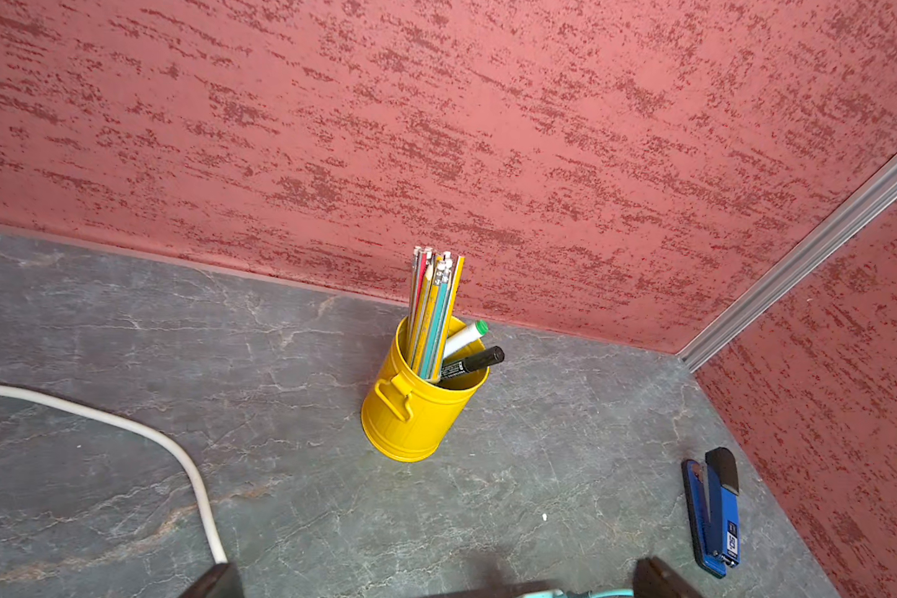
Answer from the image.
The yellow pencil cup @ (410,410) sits 273 millimeters from the gripper's fingertips.
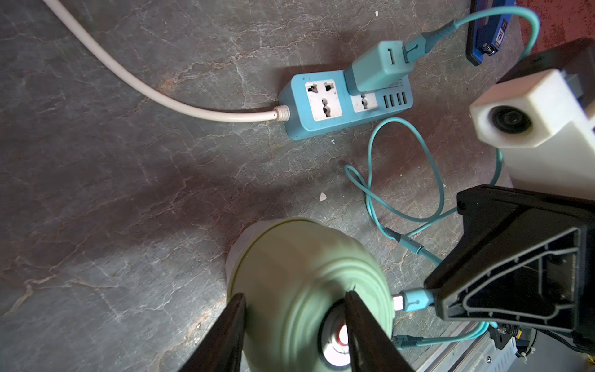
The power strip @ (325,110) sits 160 millimeters from the gripper's fingertips.
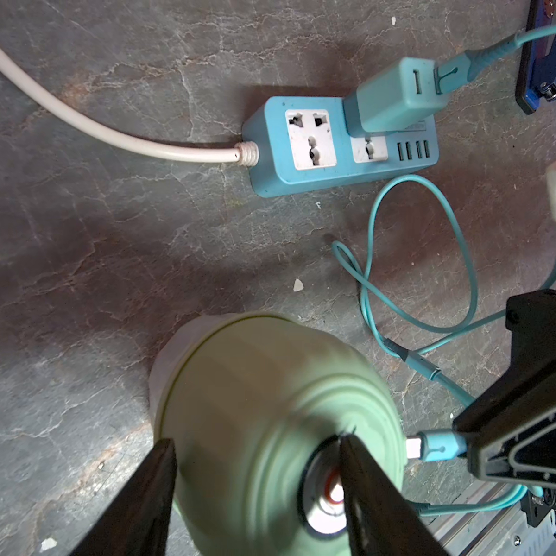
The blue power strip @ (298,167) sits 149 millimeters from the gripper's fingertips.
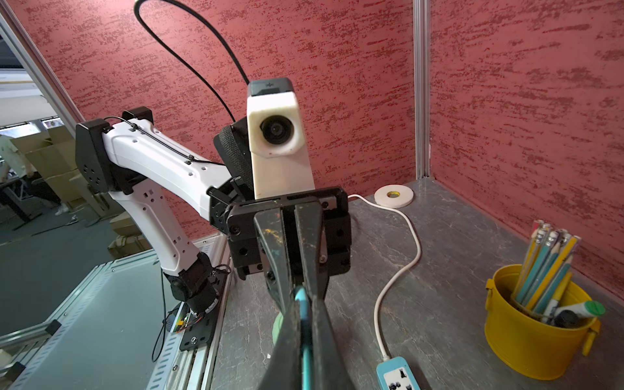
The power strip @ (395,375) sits 336 millimeters from the gripper's fingertips.
